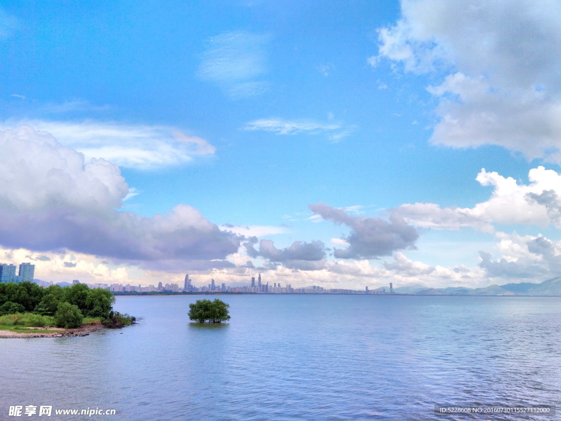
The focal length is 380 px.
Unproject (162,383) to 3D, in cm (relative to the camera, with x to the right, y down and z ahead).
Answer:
(-1838, 2691, 5875)

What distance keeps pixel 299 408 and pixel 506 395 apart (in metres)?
29.4

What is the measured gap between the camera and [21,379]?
56.3m

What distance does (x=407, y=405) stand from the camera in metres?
48.2

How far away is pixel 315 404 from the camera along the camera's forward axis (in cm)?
4872

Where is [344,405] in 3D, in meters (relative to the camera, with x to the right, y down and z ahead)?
(8.22, 24.94, 48.19)

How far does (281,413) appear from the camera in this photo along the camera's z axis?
45.6 meters

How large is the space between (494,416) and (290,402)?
2441 cm

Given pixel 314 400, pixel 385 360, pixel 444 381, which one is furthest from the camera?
pixel 385 360

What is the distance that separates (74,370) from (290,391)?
37.9m

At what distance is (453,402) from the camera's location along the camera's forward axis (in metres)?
49.2

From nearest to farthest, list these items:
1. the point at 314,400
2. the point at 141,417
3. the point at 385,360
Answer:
the point at 141,417 < the point at 314,400 < the point at 385,360

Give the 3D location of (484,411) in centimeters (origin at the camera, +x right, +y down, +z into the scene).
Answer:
(2469, 2436, 4566)

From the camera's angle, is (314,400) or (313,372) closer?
(314,400)

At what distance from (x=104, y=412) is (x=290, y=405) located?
22.1m

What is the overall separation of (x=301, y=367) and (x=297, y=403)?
2382 centimetres

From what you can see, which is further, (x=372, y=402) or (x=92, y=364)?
(x=92, y=364)

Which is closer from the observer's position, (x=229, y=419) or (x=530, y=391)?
(x=229, y=419)

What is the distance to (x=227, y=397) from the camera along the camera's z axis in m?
51.9

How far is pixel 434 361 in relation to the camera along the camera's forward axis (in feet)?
255

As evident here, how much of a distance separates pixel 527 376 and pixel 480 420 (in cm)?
2901

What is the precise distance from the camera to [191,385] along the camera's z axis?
190 ft

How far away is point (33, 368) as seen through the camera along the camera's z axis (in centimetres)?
6397
